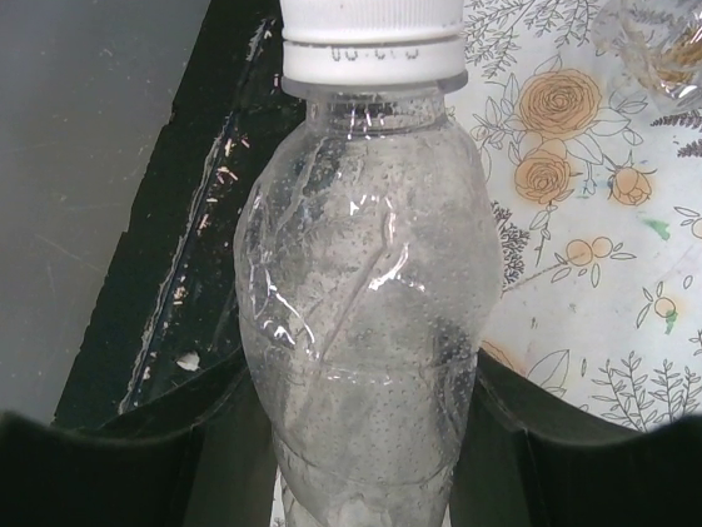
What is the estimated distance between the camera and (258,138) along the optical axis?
12.65 inches

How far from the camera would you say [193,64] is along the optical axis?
0.359 meters

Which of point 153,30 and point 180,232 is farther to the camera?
point 153,30

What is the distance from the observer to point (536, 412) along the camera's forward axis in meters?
0.079

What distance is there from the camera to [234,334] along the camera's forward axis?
0.949 ft

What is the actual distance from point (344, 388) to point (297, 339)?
0.038ft

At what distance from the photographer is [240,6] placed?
0.357 m

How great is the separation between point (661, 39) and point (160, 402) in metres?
0.243

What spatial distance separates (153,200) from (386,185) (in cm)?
29.5

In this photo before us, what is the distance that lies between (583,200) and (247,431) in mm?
199

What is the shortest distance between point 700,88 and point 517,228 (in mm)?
102

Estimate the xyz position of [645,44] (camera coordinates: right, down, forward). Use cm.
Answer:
(12.7, -9.5, 20.7)

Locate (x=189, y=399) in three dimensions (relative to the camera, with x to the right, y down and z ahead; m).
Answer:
(-0.028, 0.024, 0.087)

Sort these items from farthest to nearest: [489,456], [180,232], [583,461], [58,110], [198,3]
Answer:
[58,110] → [198,3] → [180,232] → [489,456] → [583,461]

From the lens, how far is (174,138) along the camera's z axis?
13.59 inches

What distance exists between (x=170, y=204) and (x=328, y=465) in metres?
0.275

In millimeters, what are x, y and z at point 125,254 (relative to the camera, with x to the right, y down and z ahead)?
(-150, -6, 333)

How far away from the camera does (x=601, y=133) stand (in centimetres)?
23.5

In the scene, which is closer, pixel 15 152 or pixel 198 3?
pixel 198 3

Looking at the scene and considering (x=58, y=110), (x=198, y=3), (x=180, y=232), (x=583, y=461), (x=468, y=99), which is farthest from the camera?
(x=58, y=110)

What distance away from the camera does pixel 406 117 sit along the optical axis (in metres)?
0.077

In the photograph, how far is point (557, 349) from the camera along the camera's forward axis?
21.7 centimetres

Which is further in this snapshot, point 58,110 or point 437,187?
point 58,110
